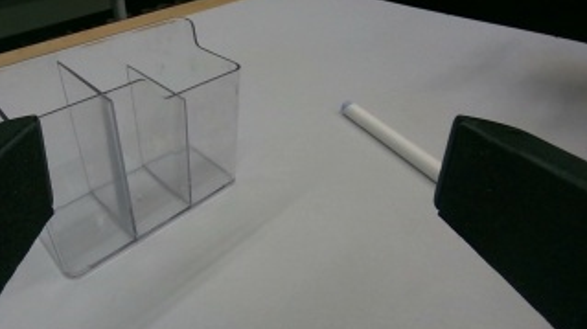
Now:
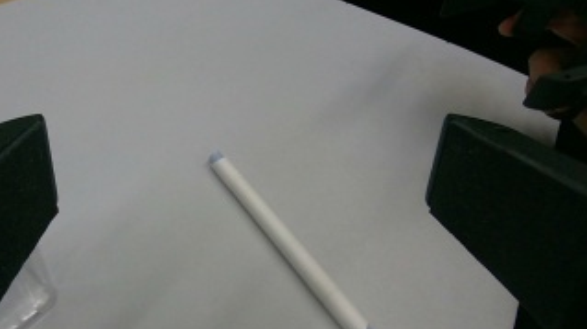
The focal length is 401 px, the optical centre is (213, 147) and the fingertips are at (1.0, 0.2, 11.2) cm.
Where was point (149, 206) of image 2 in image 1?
[297, 133]
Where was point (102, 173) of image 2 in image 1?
[257, 114]
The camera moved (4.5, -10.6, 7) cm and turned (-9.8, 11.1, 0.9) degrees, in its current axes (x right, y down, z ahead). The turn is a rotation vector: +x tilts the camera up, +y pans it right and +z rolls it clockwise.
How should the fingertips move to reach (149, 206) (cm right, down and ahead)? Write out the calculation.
Same point in image 1: (297, 133)
Lens distortion: small
Corrected for the turn = (297, 133) rotated by (9.8, -11.1, -0.9) degrees = (218, 63)
Parallax in y = 63 − 206 = -143 px
Pixels from centre = 63 − 147 = -84 px
Depth = (focal length × move down − pixels from centre × move ahead) / parallax = (401 × (-10.6) − (-84) × 7) / (-143) = (-4250.6 − (-588)) / (-143) = -3662.6 / (-143) = 25.6 cm
Right of the camera = (x − centre x) × depth / focal length = (149 − 213) × 25.6 / 401 = -4.1 cm
Down from the camera = (y − centre y) × depth / focal length = (206 − 147) × 25.6 / 401 = 3.8 cm
From the fingertips = (right, down, depth) − fingertips = (-4.1, 3.8, 25.6) − (1.0, 0.2, 11.2) = (-5.1, 3.6, 14.4) cm
Between the fingers? no
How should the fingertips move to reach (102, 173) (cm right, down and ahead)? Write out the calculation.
Same point in image 1: (257, 114)
Lens distortion: small
Corrected for the turn = (257, 114) rotated by (9.8, -11.1, -0.9) degrees = (178, 43)
Parallax in y = 43 − 173 = -130 px
Pixels from centre = 43 − 147 = -104 px
Depth = (focal length × move down − pixels from centre × move ahead) / parallax = (401 × (-10.6) − (-104) × 7) / (-130) = (-4250.6 − (-728)) / (-130) = -3522.6 / (-130) = 27.1 cm
Right of the camera = (x − centre x) × depth / focal length = (102 − 213) × 27.1 / 401 = -7.5 cm
Down from the camera = (y − centre y) × depth / focal length = (173 − 147) × 27.1 / 401 = 1.8 cm
From the fingertips = (right, down, depth) − fingertips = (-7.5, 1.8, 27.1) − (1.0, 0.2, 11.2) = (-8.5, 1.6, 15.9) cm
Between the fingers? no
